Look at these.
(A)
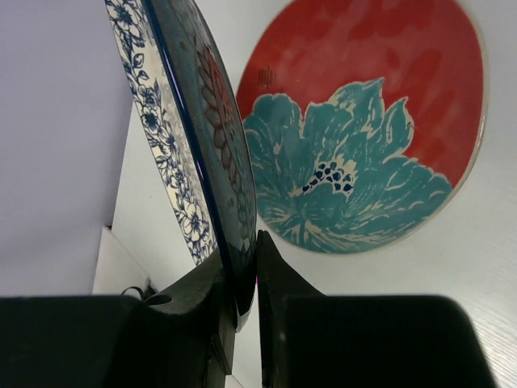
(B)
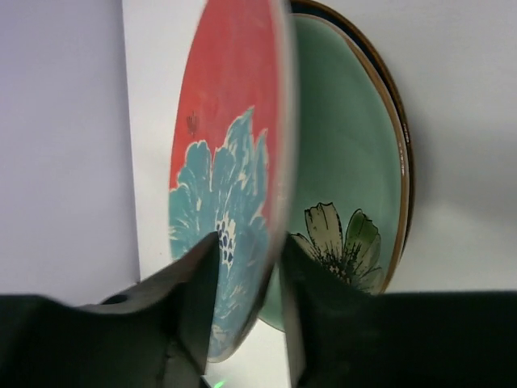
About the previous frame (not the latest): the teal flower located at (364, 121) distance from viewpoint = 0.232 m
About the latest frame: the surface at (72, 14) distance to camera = 0.453 m
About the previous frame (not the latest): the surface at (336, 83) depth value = 0.246 m
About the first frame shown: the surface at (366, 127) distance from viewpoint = 0.230 m
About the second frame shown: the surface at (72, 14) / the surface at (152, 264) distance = 0.412 m
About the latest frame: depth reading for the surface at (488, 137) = 0.141 m
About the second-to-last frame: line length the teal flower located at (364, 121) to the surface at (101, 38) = 0.454 m
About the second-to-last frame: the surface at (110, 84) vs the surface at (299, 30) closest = The surface at (299, 30)
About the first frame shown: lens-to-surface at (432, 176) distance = 0.191 m
